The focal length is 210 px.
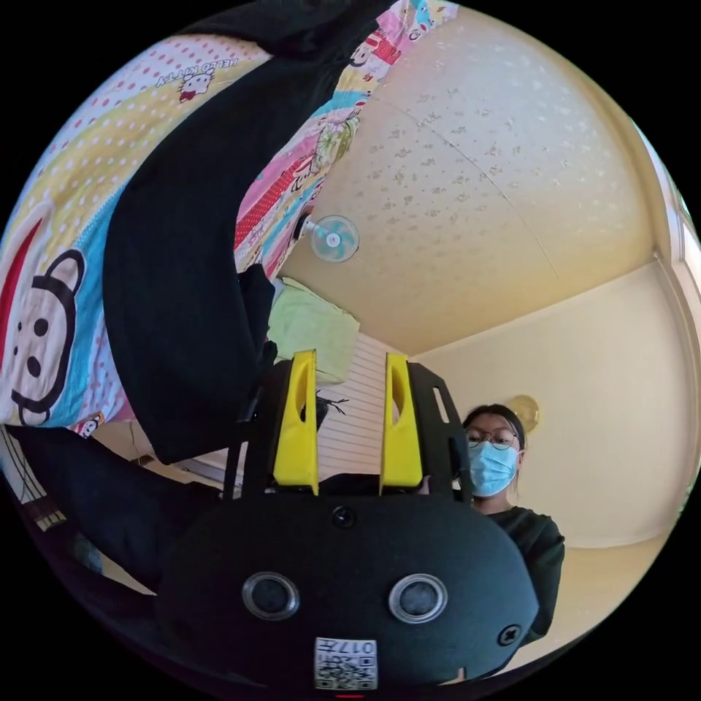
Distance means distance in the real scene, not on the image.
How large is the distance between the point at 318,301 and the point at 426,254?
3.819 ft

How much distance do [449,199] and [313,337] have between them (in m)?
1.650

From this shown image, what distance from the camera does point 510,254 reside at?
1143 millimetres

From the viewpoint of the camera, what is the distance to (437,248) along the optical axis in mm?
1314

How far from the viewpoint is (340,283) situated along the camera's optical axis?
1.891 metres

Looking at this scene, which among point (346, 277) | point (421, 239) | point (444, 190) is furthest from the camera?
point (346, 277)

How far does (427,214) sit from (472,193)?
329 mm

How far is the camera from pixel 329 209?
1.205 metres

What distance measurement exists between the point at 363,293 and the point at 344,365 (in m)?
0.772

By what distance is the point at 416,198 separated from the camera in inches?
39.72

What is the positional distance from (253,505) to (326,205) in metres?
1.573

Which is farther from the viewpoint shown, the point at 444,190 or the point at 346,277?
the point at 346,277

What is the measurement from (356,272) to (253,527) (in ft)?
6.141

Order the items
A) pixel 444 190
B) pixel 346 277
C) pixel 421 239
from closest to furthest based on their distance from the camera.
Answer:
1. pixel 444 190
2. pixel 421 239
3. pixel 346 277

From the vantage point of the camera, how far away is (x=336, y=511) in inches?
1.87

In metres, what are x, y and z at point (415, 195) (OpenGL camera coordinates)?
(0.376, 0.996, -0.993)

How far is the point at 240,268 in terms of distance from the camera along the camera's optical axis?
561mm

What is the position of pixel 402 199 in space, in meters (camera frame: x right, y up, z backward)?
(0.302, 0.990, -1.041)

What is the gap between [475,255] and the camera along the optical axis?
1264 mm

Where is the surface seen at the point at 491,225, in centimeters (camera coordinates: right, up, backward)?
(90.4, 87.5, -101.4)

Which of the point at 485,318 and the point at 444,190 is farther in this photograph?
the point at 485,318

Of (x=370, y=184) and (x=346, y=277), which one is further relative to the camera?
(x=346, y=277)

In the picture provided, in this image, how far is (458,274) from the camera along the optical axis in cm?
147.1
